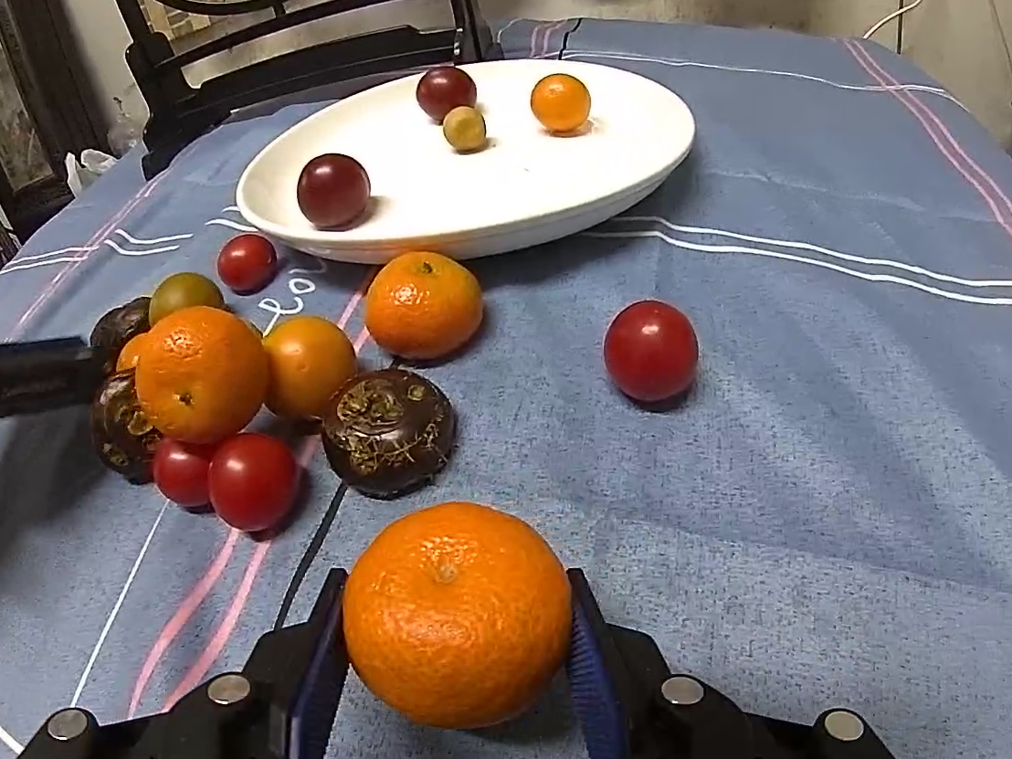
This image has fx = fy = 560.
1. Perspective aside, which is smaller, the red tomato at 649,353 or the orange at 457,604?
The red tomato
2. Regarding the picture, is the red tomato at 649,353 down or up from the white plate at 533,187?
Down
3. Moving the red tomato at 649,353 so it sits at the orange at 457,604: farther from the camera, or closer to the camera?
Closer
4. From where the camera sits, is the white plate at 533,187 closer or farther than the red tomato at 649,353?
Farther
